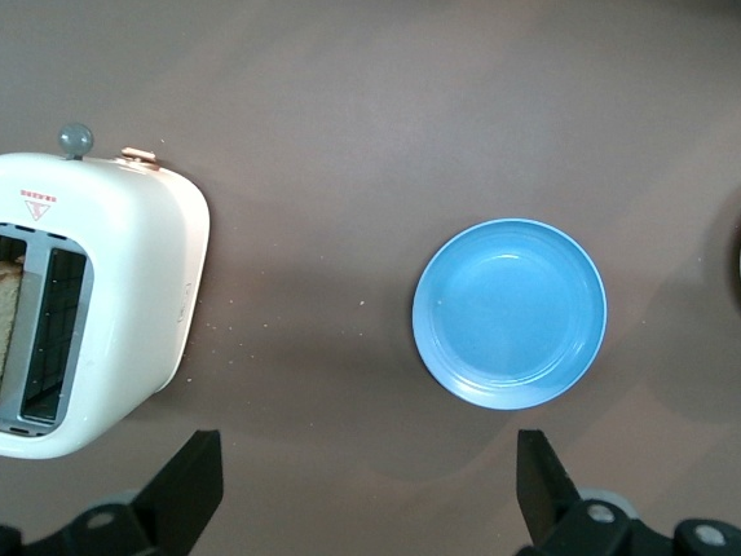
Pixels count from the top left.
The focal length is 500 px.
**Question:** Should a centred tool travel towards or away from the left side of the frame to grab the toaster?
**Answer:** towards

**Question:** Which vertical line of a 3x3 composition grid lies closer to the toaster: left or right?
**Answer:** left

**Question:** If the camera wanted to lean toward the blue plate at (508, 304), which way would it lean, right or left?
**Answer:** right

